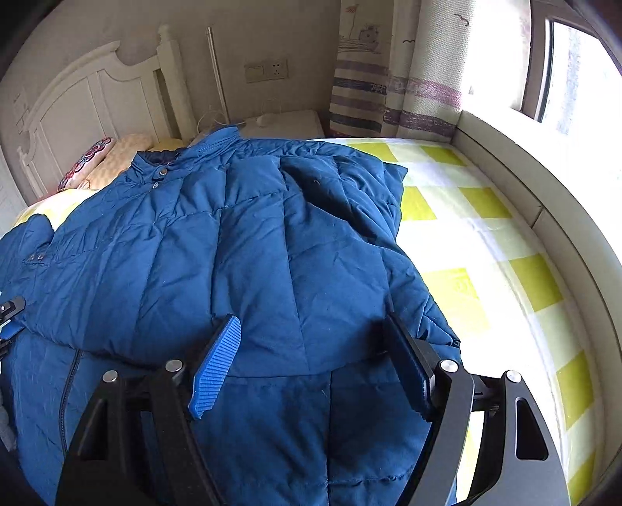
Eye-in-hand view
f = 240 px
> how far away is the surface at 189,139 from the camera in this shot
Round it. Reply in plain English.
Estimated at 86 cm.
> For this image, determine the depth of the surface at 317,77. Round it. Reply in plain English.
Somewhere near 79 cm.
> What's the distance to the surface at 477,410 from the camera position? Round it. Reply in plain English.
Somewhere near 6 cm.
